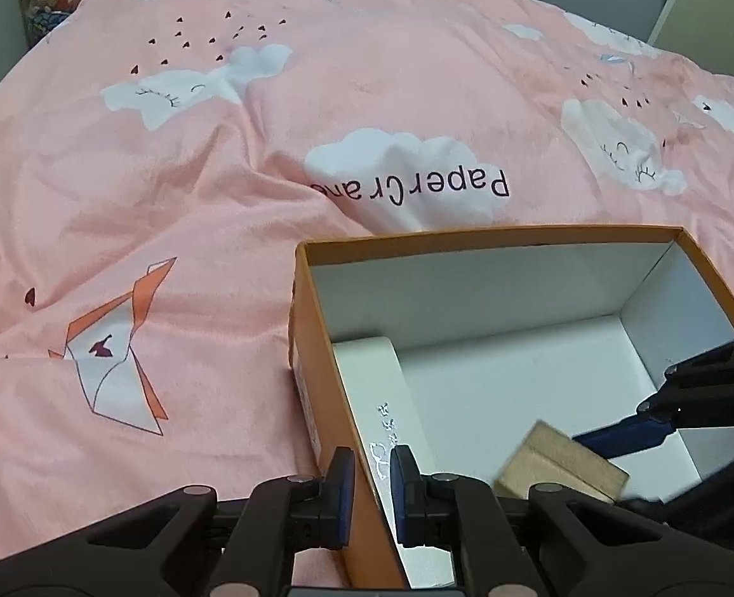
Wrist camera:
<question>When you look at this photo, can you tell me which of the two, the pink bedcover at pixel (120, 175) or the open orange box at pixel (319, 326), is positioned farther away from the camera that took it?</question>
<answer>That would be the pink bedcover.</answer>
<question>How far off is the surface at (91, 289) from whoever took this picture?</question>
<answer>Somewhere near 292mm.</answer>
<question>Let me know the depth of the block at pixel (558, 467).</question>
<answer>It's about 192mm away.</answer>
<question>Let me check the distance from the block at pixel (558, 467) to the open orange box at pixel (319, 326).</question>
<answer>My estimate is 124mm.</answer>
